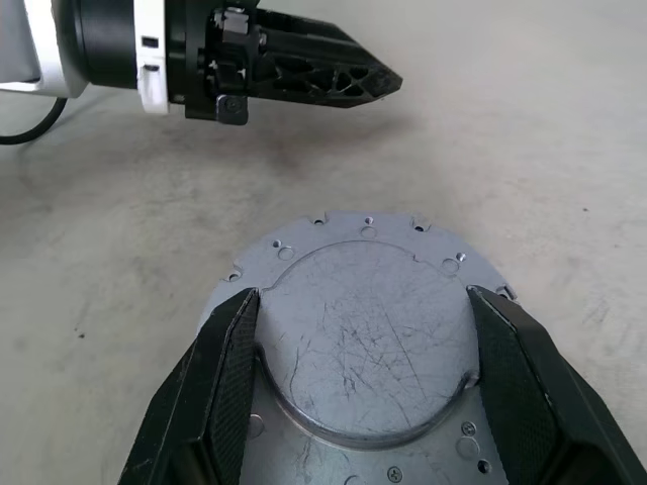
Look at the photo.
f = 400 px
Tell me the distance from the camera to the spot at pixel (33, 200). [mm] 199
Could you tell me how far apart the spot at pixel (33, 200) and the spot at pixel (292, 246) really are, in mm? 160
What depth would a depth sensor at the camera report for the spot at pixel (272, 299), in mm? 106
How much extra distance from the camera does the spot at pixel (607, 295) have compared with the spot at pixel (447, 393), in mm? 53
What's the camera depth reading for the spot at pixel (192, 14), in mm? 140
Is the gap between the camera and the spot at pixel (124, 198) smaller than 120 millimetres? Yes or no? No
